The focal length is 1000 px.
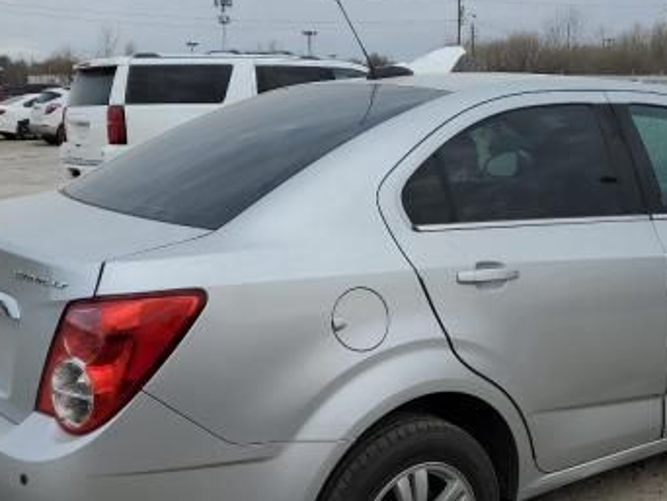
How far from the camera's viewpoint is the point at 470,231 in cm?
303

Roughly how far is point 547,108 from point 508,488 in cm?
129

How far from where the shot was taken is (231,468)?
2.56 m

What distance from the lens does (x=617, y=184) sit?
347 cm

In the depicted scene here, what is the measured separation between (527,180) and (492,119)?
227 mm

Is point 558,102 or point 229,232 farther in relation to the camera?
point 558,102

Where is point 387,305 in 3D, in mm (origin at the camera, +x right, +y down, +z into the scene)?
(148, 150, 2753)

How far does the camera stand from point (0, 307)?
2825 millimetres

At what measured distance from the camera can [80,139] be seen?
12.6 metres

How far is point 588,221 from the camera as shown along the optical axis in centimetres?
332

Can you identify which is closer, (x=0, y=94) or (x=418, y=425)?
(x=418, y=425)

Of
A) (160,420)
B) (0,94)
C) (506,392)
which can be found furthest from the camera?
(0,94)

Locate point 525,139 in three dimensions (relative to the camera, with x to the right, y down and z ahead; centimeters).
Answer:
(64, -37, 333)

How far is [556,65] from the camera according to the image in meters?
54.8

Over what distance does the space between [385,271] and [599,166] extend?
110 centimetres

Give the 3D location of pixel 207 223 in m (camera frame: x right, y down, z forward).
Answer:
(-0.34, -0.07, 2.82)

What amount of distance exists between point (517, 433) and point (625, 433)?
1.79 ft

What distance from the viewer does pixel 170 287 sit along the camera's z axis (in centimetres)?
250

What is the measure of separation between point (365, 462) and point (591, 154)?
1.43 metres

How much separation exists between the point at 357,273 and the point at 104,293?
0.66m

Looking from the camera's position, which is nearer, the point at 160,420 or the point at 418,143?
the point at 160,420

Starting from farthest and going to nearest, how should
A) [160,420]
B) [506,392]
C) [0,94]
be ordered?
[0,94] → [506,392] → [160,420]

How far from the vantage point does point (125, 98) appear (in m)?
12.1
